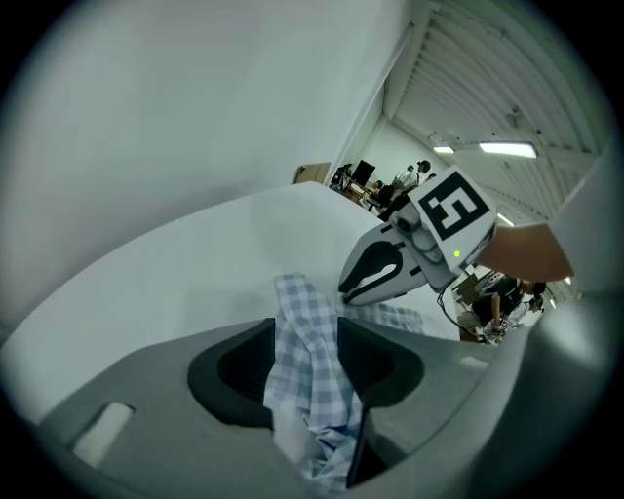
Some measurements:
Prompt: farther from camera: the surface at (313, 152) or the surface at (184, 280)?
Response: surface at (313, 152)

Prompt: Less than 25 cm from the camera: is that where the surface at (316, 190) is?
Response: nope

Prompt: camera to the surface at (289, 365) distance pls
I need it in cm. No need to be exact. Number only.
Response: 12

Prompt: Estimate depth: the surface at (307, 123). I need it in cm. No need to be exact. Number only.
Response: 52

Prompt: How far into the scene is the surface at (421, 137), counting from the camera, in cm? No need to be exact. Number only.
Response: 323

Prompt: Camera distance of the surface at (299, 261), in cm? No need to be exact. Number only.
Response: 22

